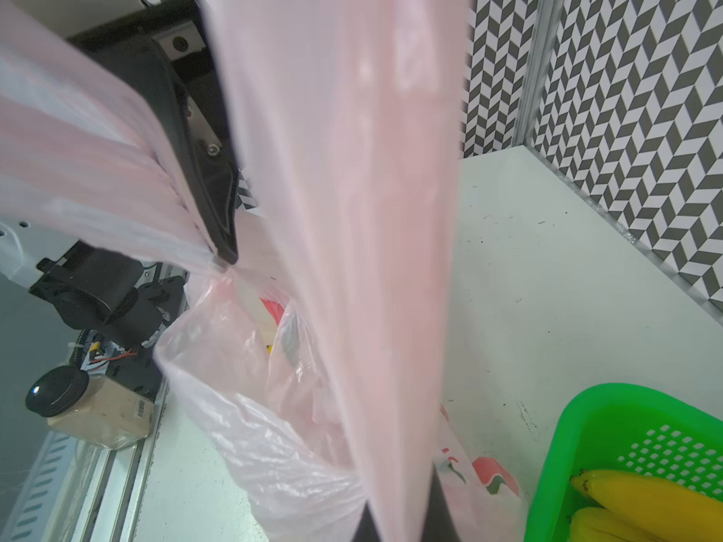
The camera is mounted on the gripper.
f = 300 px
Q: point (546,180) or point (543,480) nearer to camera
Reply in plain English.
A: Of point (546,180) and point (543,480), the camera is closer to point (543,480).
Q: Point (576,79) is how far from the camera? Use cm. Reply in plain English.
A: The distance from the camera to point (576,79) comes out to 52.6 cm.
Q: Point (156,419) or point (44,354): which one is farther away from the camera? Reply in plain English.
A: Of point (156,419) and point (44,354), the one with the larger depth is point (44,354).
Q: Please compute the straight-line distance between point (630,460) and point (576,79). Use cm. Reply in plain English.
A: The 3D distance between point (630,460) and point (576,79) comes to 58.7 cm.
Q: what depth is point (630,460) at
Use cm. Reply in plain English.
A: Measured from the camera, point (630,460) is 22.9 cm away.
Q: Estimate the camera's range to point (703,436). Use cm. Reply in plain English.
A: The distance between the lens and point (703,436) is 18.9 cm.
